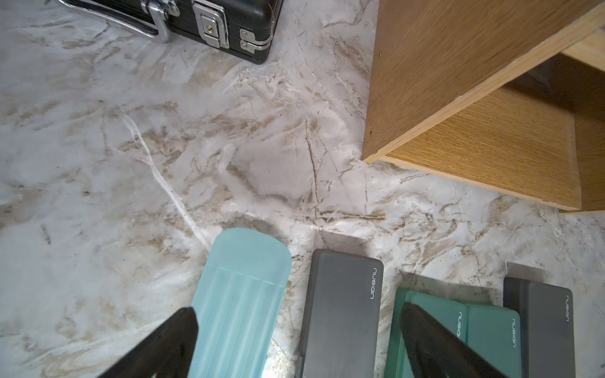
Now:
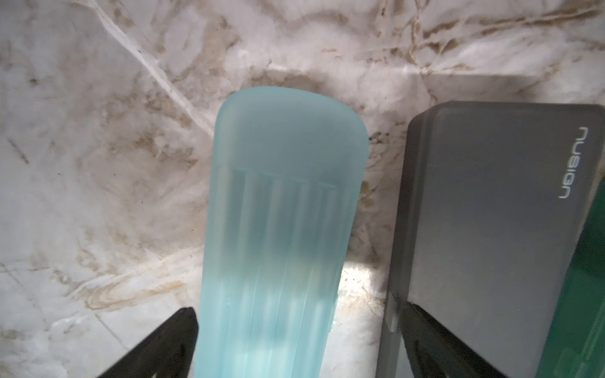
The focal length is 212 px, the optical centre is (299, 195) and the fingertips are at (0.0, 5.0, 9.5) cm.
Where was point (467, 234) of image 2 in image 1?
[334, 313]
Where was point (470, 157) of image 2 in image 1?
[334, 275]
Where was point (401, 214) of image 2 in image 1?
[307, 301]
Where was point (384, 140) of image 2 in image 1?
[300, 259]
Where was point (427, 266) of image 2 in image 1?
[316, 332]
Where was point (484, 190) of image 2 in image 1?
[341, 291]
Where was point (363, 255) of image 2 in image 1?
[285, 328]
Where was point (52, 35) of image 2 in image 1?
[115, 171]
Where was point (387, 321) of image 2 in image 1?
[296, 375]
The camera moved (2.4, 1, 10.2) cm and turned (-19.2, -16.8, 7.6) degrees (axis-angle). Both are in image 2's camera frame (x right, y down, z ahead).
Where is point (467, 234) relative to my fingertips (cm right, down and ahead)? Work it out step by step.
Same point in image 1: (334, 313)
Lens distortion: small
Without the rotation = (334, 313) rotated by (19.2, 16.8, -7.6) degrees = (406, 229)
Parallax in x = 406 - 467 = -61 px
Pixels from centre = 406 - 299 = 107 px
Depth = (focal length * move right - pixels from centre * move ahead) / parallax = (212 * 2.4 - 107 * 10.2) / (-61) = (508.8 - 1091.4) / (-61) = -582.6 / (-61) = 9.6 cm
Right of the camera ≈ 7.6 cm
Down from the camera ≈ 1.6 cm
From the fingertips = (right, down, depth) - fingertips = (7.6, 1.6, 9.6) - (0.0, 5.0, 9.5) = (7.6, -3.4, 0.1) cm
Between the fingers? no
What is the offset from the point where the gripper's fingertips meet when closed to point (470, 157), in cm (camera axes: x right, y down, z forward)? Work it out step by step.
Same point in image 1: (334, 275)
Lens distortion: small
Without the rotation = (334, 275) rotated by (19.2, 16.8, -7.6) degrees = (405, 195)
Parallax in x = 405 - 470 = -65 px
Pixels from centre = 405 - 299 = 106 px
Depth = (focal length * move right - pixels from centre * move ahead) / parallax = (212 * 2.4 - 106 * 10.2) / (-65) = (508.8 - 1081.2) / (-65) = -572.4 / (-65) = 8.8 cm
Right of the camera = (x - centre x) * depth / focal length = (470 - 299) * 8.8 / 212 = 7.1 cm
Down from the camera = (y - centre y) * depth / focal length = (157 - 195) * 8.8 / 212 = -1.6 cm
From the fingertips = (right, down, depth) - fingertips = (7.1, -1.6, 8.8) - (0.0, 5.0, 9.5) = (7.1, -6.6, -0.7) cm
Between the fingers? no
